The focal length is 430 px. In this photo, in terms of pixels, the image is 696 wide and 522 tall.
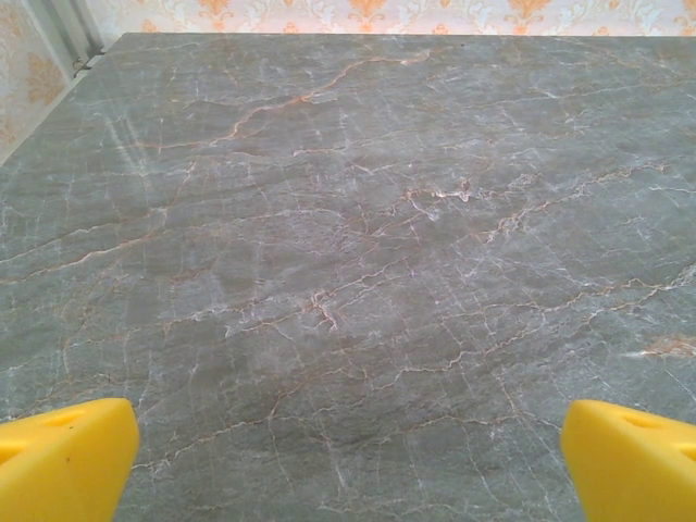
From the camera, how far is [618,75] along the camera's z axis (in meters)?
0.331

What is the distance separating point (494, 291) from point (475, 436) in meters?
0.071

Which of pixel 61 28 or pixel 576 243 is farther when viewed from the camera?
pixel 61 28

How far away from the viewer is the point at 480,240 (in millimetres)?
227

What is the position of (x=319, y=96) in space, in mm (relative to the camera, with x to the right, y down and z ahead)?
(-18, -126, 324)

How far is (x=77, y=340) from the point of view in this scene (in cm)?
19.5

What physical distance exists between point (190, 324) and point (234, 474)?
0.072 meters

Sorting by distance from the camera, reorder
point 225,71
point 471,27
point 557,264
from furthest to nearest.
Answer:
point 471,27, point 225,71, point 557,264

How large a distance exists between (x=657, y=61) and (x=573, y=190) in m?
0.193

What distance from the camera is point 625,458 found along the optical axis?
0.239 feet

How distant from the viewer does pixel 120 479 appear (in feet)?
0.290

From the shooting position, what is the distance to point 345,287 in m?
0.210

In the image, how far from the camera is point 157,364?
0.187 m

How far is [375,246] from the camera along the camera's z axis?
22.7 cm

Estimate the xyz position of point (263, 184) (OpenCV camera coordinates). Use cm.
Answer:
(-4.8, -4.7, 26.1)

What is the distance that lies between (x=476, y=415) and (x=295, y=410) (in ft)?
0.238

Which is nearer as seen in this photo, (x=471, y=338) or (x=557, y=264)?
(x=471, y=338)

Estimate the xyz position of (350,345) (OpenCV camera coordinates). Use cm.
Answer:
(0.4, 3.7, 19.0)

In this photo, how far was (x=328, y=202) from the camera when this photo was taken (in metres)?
0.249

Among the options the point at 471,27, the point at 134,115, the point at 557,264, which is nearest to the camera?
the point at 557,264

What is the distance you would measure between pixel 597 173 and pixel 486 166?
0.067m

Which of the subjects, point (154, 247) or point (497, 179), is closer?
point (154, 247)

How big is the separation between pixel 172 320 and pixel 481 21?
0.372 m
